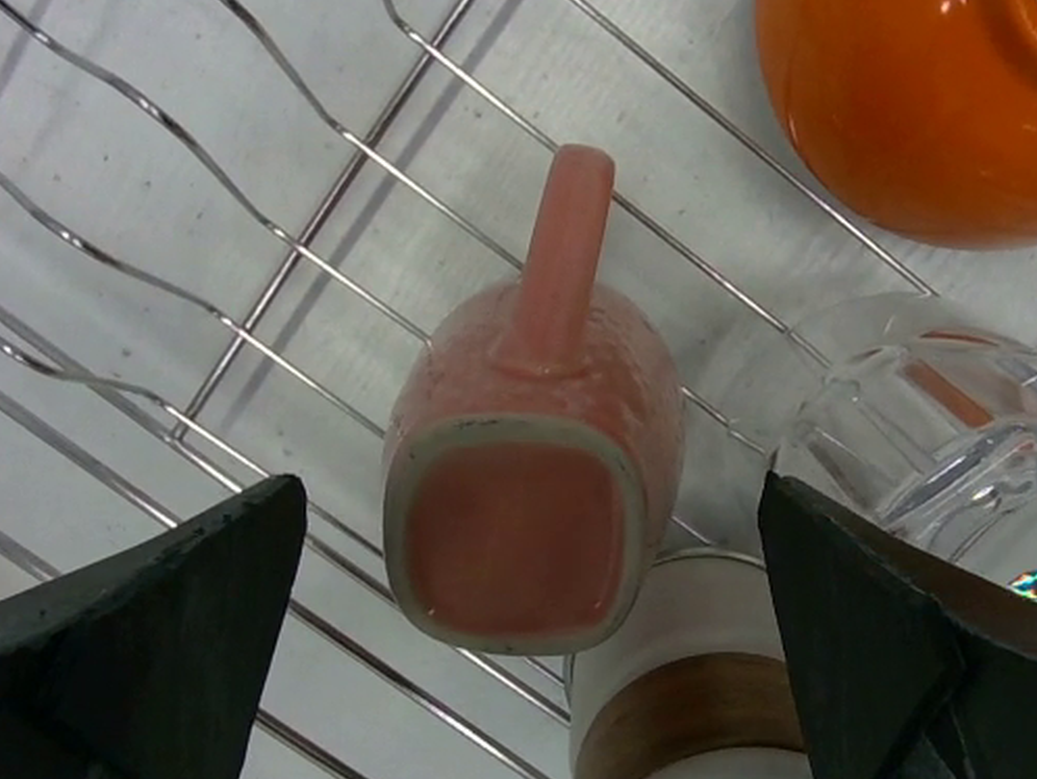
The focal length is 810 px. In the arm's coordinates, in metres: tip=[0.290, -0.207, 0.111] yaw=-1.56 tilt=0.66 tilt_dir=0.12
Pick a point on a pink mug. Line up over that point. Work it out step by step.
Pink mug: at (525, 475)
Going straight down, the gripper lands at: (524, 521)
Error right in the image ~ 0.002 m
Error up in the image ~ 0.014 m
Image right, in the arm's axes = (cos(yaw), sin(yaw)) = (cos(-1.56), sin(-1.56)) = (0.011, -1.000)
Image up, in the arm's axes = (-sin(yaw), cos(yaw)) = (1.000, 0.011)
Move = error right * image right + error up * image up = 0.002 * (0.011, -1.000) + 0.014 * (1.000, 0.011) = (0.014, -0.002) m
Goal = tip + move = (0.290, -0.207) + (0.014, -0.002) = (0.304, -0.209) m
Distance to move = sqrt(0.014**2 + (-0.002)**2) = 0.014 m
Lined up before the move (within 0.02 m)? 0.014 < 0.02, so yes
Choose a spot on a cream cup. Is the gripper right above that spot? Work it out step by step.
Cream cup: at (692, 759)
Going straight down, the gripper lands at: (524, 521)
Error right in the image ~ 0.032 m
Error up in the image ~ -0.044 m
Image right, in the arm's axes = (cos(yaw), sin(yaw)) = (cos(-1.56), sin(-1.56)) = (0.011, -1.000)
Image up, in the arm's axes = (-sin(yaw), cos(yaw)) = (1.000, 0.011)
Move = error right * image right + error up * image up = 0.032 * (0.011, -1.000) + (-0.044) * (1.000, 0.011) = (-0.044, -0.032) m
Goal = tip + move = (0.290, -0.207) + (-0.044, -0.032) = (0.246, -0.239) m
Distance to move = sqrt((-0.044)**2 + (-0.032)**2) = 0.054 m
Lined up (within 0.02 m)? 0.054 >= 0.02, so no
